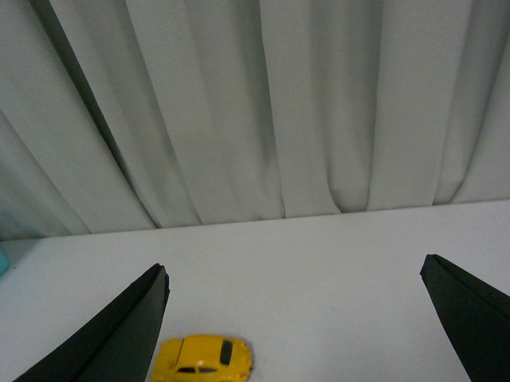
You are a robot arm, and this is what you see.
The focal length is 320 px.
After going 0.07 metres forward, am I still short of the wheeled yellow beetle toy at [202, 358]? Yes
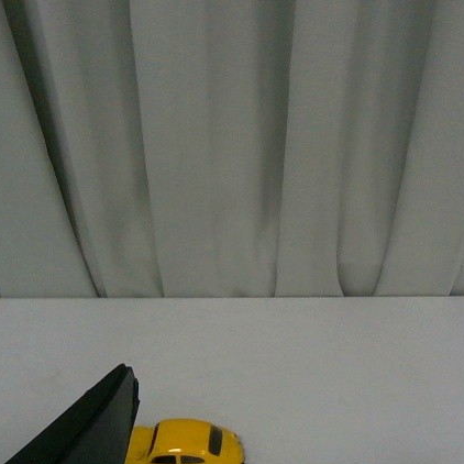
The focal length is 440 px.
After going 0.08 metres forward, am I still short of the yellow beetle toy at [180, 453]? Yes
